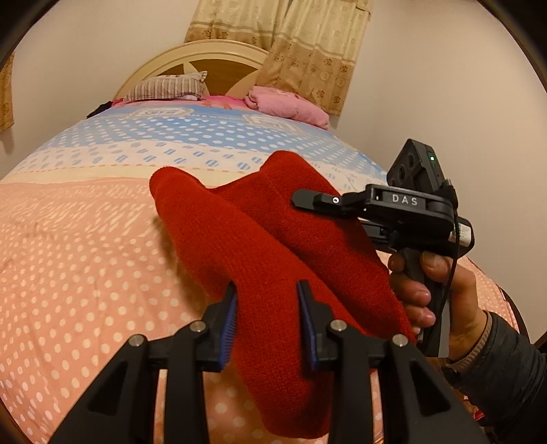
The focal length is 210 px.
- Relative to the camera, is the spot at pixel (257, 80) nearer than the spot at pixel (97, 280)?
- No.
- Relative to the camera, is the spot at pixel (228, 261) nearer than the spot at pixel (301, 122)?
- Yes.
- Relative to the camera, is the spot at pixel (246, 288) nearer than the spot at pixel (234, 93)?
- Yes.
